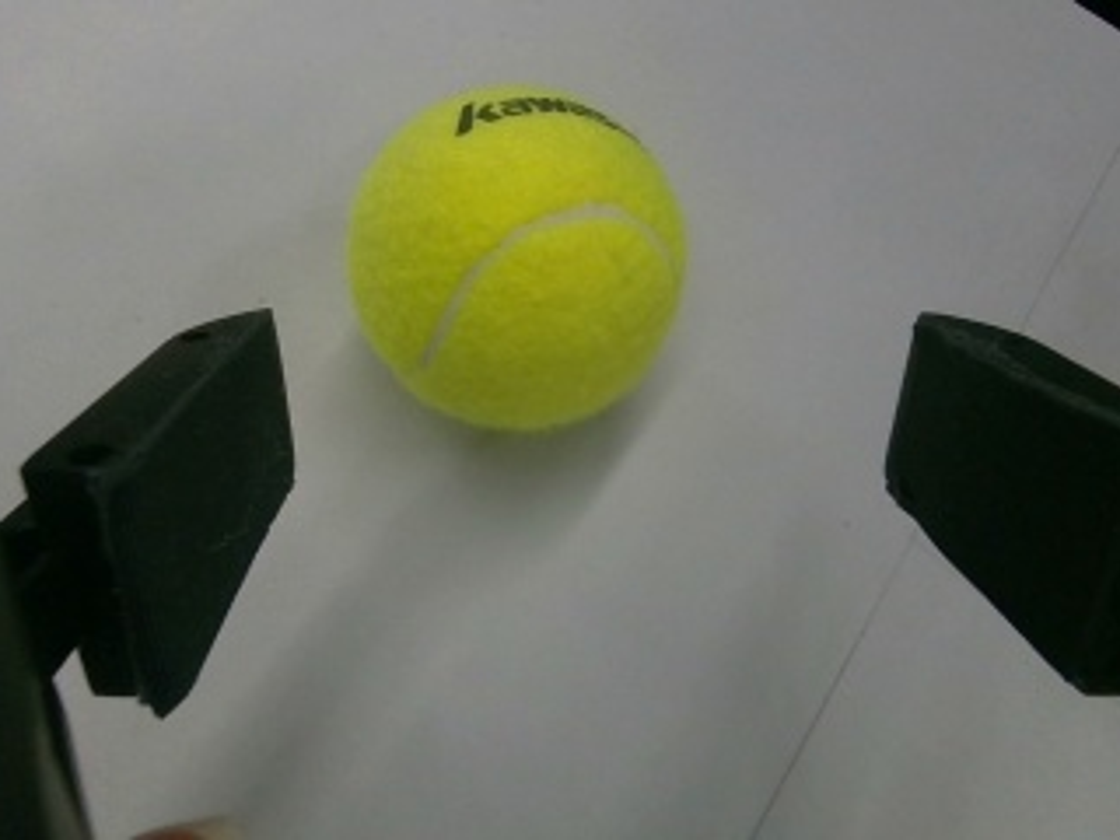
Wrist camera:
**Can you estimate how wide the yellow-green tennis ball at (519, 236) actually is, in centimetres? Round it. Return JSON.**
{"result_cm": 6}

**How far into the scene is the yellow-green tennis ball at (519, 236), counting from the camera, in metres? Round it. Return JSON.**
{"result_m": 0.12}

